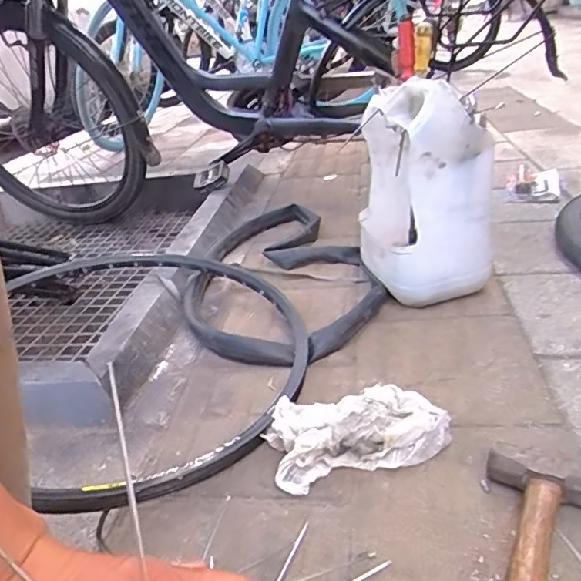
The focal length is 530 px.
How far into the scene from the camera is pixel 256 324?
2.969 ft

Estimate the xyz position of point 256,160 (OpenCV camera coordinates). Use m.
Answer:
(-0.117, -0.452, 1.841)

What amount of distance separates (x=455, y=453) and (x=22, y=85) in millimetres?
1455

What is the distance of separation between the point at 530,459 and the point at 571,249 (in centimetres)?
52.3

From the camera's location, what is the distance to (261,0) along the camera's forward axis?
2.408 m

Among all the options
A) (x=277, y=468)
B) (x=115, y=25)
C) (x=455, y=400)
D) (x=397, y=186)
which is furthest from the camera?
(x=115, y=25)

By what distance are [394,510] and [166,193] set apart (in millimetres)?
1311

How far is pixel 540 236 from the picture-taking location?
3.408 feet

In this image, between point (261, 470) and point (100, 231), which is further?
point (100, 231)

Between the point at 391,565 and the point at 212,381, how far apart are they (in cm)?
37.7

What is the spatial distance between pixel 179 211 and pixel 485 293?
40.44 inches

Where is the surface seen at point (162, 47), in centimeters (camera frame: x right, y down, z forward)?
(-32.5, -61.6, 134.1)

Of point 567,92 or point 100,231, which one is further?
point 567,92

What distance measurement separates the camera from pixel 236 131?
1.471m

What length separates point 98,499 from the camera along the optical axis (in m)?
0.558

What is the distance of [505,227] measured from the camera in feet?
3.703

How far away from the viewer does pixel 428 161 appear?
0.777 m

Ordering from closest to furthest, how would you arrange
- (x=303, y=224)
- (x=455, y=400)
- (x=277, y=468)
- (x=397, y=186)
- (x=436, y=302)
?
1. (x=277, y=468)
2. (x=455, y=400)
3. (x=436, y=302)
4. (x=397, y=186)
5. (x=303, y=224)

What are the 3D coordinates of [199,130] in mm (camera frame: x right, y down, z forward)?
(-415, -727, 2404)

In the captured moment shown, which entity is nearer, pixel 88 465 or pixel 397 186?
pixel 88 465

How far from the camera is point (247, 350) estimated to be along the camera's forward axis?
0.804 m

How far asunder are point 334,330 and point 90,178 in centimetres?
117.8

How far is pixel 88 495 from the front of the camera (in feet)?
1.822
